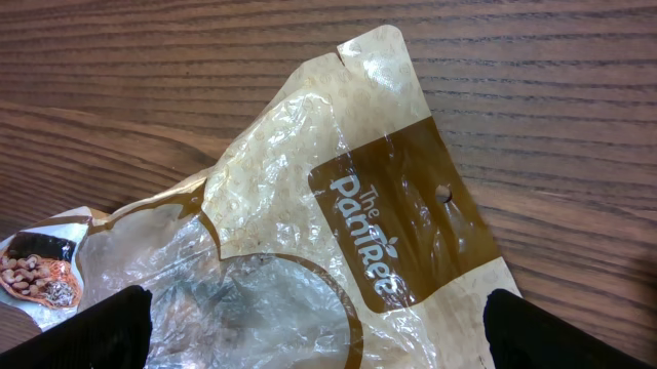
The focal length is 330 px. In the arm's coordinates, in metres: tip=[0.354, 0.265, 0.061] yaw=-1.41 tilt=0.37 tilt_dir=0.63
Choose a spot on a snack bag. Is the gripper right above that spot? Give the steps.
Snack bag: at (313, 257)
Where the gripper would land: (348, 246)
Offset right in the image ≈ -0.016 m
Offset up in the image ≈ -0.005 m
Image right, in the arm's axes = (cos(yaw), sin(yaw)) = (cos(-1.41), sin(-1.41)) = (0.160, -0.987)
Image up, in the arm's axes = (-sin(yaw), cos(yaw)) = (0.987, 0.160)
Move = offset right × image right + offset up × image up = -0.016 × (0.160, -0.987) + (-0.005) × (0.987, 0.160) = (-0.007, 0.015) m
Target = tip + move = (0.354, 0.265) + (-0.007, 0.015) = (0.347, 0.280) m
Length of the move = √((-0.007)² + 0.015²) = 0.017 m
Lined up (within 0.02 m)? 0.017 < 0.02, so yes
